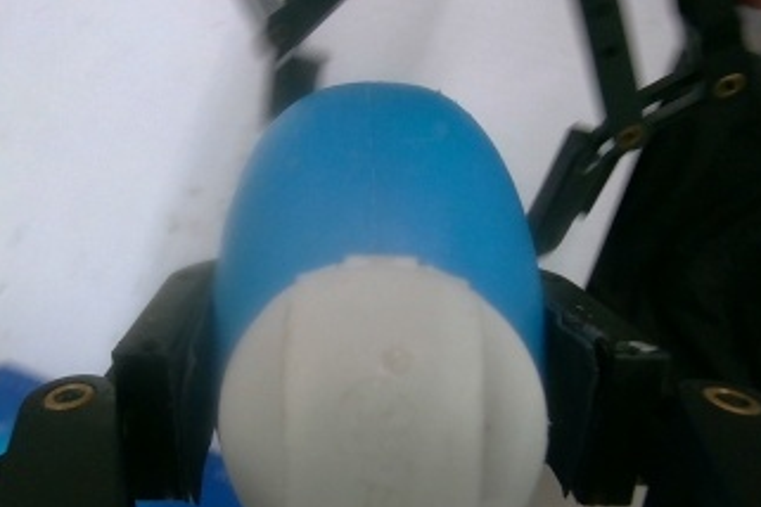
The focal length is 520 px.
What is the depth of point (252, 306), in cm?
7.8
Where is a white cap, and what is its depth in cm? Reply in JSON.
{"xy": [385, 418], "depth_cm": 6.0}
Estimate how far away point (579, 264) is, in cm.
36.0
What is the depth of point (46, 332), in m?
0.402
